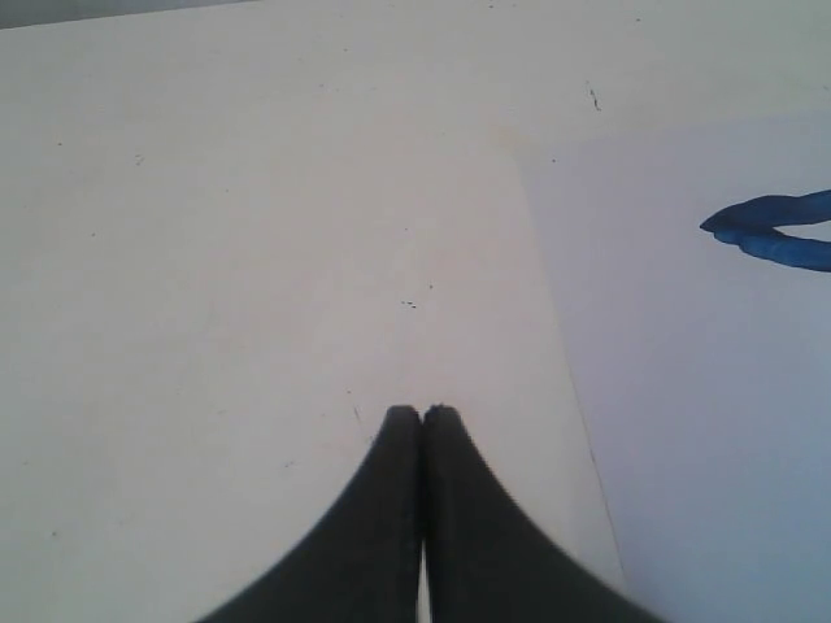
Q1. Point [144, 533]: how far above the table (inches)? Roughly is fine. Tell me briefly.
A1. It's 0 inches up.

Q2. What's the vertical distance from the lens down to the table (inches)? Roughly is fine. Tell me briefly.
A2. The camera is at 9 inches.

